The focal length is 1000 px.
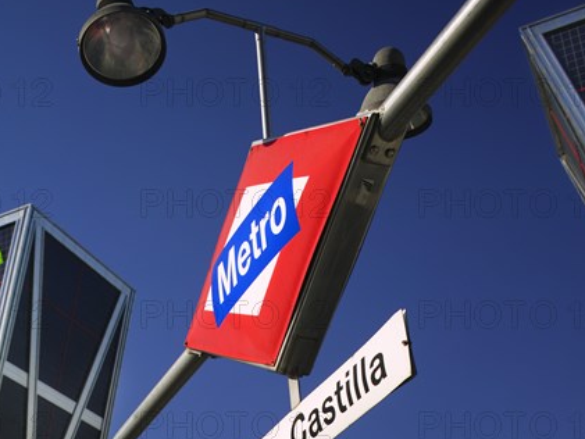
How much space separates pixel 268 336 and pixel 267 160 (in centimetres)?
102

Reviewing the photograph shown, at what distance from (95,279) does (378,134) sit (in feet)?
207

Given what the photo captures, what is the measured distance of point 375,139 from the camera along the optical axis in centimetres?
412

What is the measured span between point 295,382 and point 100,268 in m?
63.0

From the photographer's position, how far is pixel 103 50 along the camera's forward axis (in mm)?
5208

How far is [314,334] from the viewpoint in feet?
14.6

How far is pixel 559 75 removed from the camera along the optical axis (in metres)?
63.6

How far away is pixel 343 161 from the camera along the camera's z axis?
4.26 m

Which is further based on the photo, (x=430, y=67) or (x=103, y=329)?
(x=103, y=329)

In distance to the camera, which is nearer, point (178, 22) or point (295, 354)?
point (295, 354)

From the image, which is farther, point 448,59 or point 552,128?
point 552,128

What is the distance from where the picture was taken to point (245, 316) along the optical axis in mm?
4840

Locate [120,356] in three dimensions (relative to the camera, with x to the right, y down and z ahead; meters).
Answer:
(-11.48, 9.12, 66.46)

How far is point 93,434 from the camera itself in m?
64.5

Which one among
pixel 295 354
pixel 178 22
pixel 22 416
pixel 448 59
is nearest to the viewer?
pixel 448 59

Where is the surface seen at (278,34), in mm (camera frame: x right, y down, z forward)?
(-79, -1050, 5699)

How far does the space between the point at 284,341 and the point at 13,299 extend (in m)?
56.7

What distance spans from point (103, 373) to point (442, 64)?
2508 inches

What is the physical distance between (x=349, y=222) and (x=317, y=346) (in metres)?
0.59

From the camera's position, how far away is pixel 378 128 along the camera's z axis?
4.08 metres

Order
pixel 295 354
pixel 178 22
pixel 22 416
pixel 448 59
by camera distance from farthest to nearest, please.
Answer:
pixel 22 416 > pixel 178 22 > pixel 295 354 > pixel 448 59

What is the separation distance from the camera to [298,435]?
463cm

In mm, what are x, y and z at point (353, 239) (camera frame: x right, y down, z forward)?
(266, 88, 4371)
